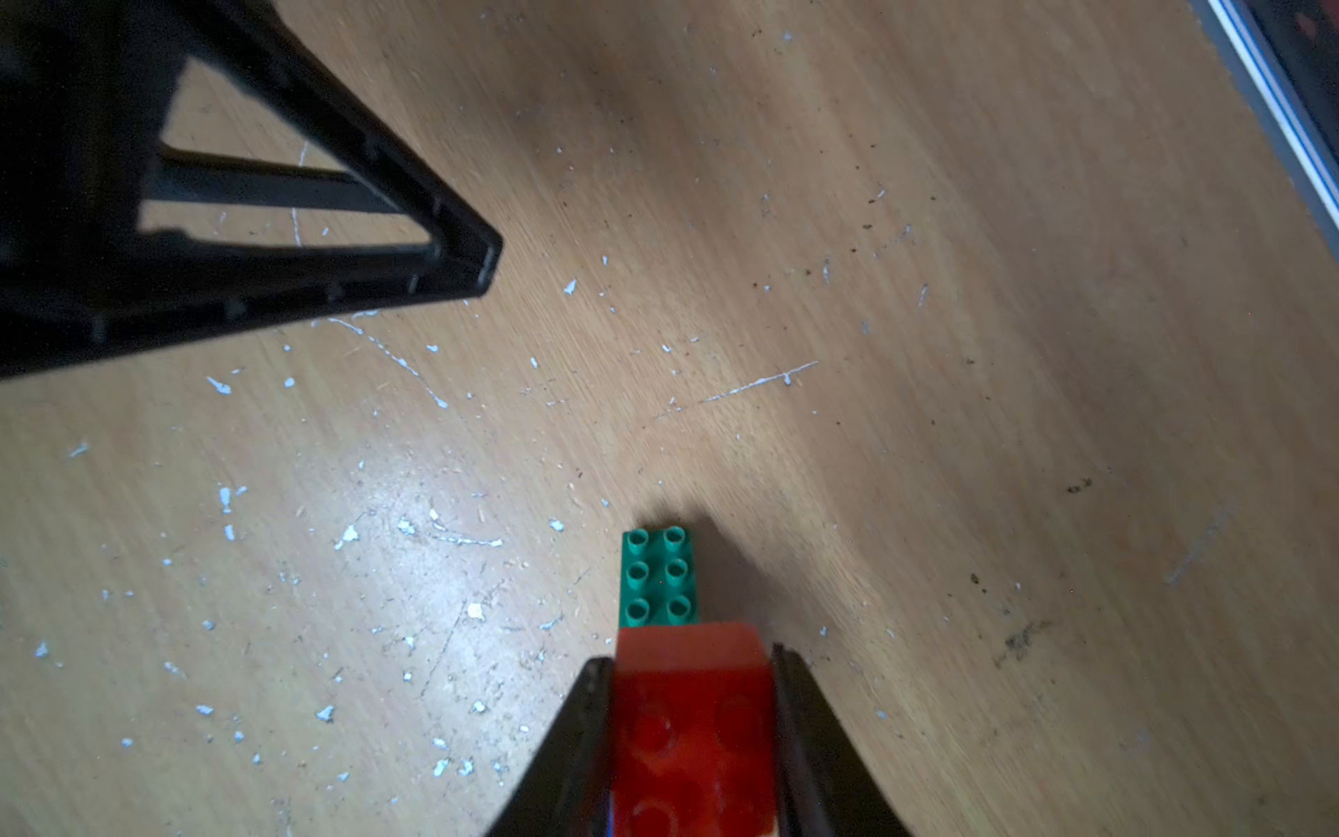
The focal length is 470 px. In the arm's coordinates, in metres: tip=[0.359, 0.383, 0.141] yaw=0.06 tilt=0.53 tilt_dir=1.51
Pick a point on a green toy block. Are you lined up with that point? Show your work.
Green toy block: pixel (657, 591)
Spot straight below the gripper: (676, 683)
Gap right in the picture: about -0.001 m
Gap up in the picture: about -0.010 m (measured parallel to the ground, though from here the point appears above the landing spot)
Picture right, in the arm's axes = (cos(yaw), sin(yaw)) = (cos(0.06), sin(0.06)) = (0.998, 0.060)
Picture up, in the arm's axes = (-sin(yaw), cos(yaw)) = (-0.060, 0.998)
Move = gap right * picture right + gap up * picture up = -0.001 * (0.998, 0.060) + (-0.010) * (-0.060, 0.998) = (0.000, -0.010) m
Target = tip + move = (0.359, 0.383) + (0.000, -0.010) = (0.359, 0.373) m
Distance to move = sqrt(0.000^2 + (-0.010)^2) = 0.010 m
Lined up (within 0.02 m)? 0.010 < 0.02, so yes
